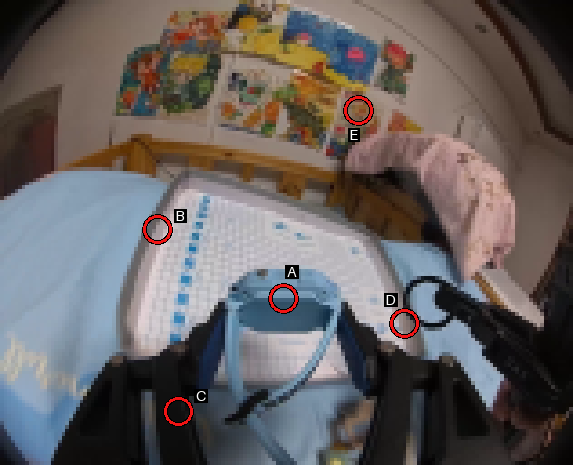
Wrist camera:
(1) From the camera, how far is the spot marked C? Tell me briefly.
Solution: Maybe 45 millimeters.
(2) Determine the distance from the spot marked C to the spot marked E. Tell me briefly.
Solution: ~1236 millimeters
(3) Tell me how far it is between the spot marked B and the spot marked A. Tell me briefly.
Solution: Around 175 millimeters.
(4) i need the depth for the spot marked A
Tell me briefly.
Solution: About 96 millimeters.
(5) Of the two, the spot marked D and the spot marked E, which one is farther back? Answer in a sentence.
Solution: My answer is the spot marked E.
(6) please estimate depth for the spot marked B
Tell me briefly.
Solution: About 204 millimeters from the camera.
